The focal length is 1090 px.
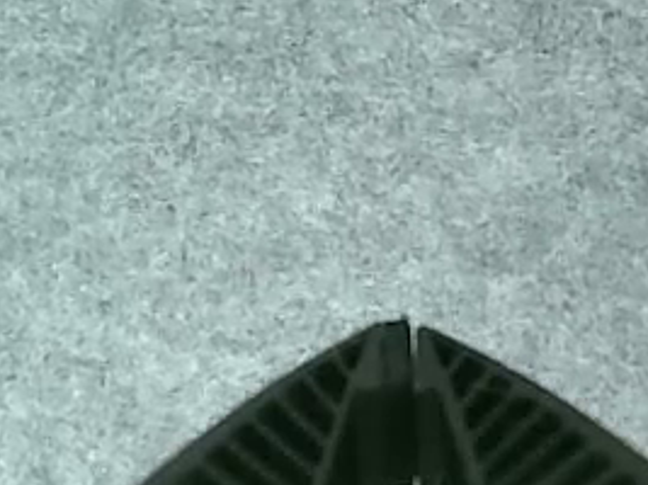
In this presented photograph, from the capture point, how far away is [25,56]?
0.293 meters

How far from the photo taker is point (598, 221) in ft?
0.804

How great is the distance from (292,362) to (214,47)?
0.263ft

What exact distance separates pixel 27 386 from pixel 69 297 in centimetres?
2.6

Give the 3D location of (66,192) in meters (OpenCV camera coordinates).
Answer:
(-0.065, -0.013, 0.292)

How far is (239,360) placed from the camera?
27.9 cm

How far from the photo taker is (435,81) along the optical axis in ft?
0.839

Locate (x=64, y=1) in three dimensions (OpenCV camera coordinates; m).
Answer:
(-0.066, -0.062, 0.288)

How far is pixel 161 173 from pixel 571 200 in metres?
0.104

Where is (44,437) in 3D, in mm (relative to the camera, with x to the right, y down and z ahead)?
(-70, 49, 298)

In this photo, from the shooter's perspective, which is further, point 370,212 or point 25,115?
point 25,115

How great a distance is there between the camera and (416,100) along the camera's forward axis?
0.258 metres

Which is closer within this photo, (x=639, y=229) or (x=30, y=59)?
(x=639, y=229)

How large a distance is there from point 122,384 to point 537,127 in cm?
12.4

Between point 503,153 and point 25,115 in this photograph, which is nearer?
point 503,153

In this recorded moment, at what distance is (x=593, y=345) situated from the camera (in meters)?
0.247

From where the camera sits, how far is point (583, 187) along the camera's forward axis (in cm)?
24.6

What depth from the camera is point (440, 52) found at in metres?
0.255

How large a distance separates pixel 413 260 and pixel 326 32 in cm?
5.9

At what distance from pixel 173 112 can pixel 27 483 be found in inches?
4.07

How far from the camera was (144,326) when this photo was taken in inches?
11.29
